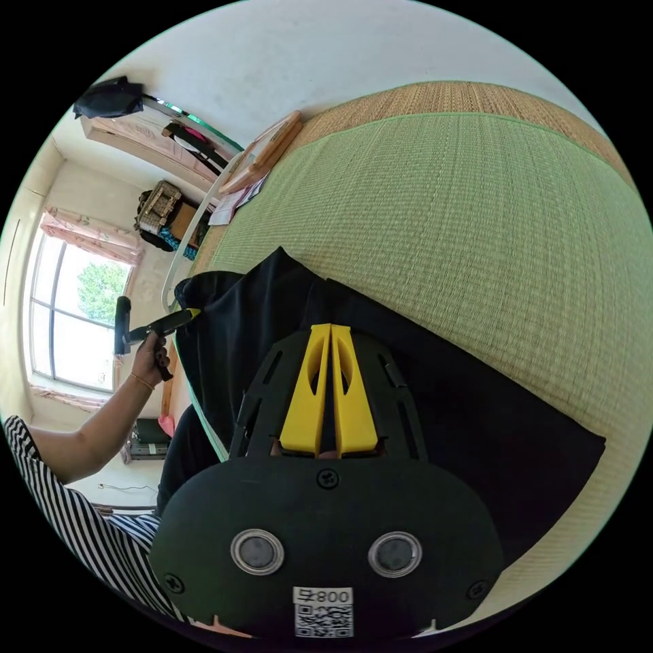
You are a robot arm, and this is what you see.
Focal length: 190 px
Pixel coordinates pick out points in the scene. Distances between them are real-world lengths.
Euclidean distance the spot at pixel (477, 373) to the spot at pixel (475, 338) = 2.6 centimetres
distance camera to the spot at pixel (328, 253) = 21.9 centimetres
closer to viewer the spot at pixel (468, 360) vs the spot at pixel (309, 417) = the spot at pixel (309, 417)
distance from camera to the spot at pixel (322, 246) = 22.7 centimetres
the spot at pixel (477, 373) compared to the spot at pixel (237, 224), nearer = the spot at pixel (477, 373)
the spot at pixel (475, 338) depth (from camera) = 11.6 centimetres
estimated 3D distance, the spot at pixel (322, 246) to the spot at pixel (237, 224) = 37.7 centimetres
